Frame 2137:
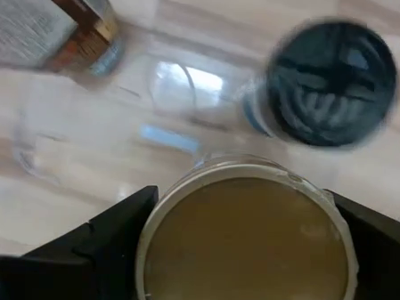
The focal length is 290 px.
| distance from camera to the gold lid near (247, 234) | 7.4 cm |
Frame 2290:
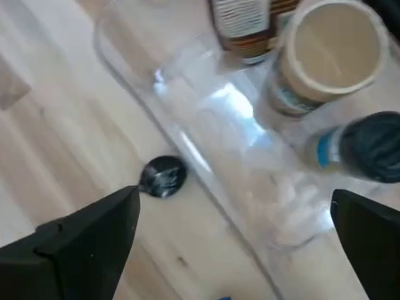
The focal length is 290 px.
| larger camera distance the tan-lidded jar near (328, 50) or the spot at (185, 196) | The spot at (185, 196) |
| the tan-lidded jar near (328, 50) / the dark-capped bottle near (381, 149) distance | 6.8 cm |
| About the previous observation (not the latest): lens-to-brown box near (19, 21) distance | 13.1 cm |
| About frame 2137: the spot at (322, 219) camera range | 7.2 cm |
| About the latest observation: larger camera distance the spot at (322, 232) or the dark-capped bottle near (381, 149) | The spot at (322, 232) |
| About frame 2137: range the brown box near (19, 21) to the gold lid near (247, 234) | 13.5 cm |
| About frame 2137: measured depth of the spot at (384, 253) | 6.6 cm |
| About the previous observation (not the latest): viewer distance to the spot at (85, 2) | 14.9 cm |
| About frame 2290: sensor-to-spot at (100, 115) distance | 29.9 cm |
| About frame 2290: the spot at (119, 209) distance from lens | 8.8 cm |
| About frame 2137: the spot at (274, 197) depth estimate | 7.3 cm |
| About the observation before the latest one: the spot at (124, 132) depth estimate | 20.8 cm |
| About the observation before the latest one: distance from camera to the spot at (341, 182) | 20.5 cm |
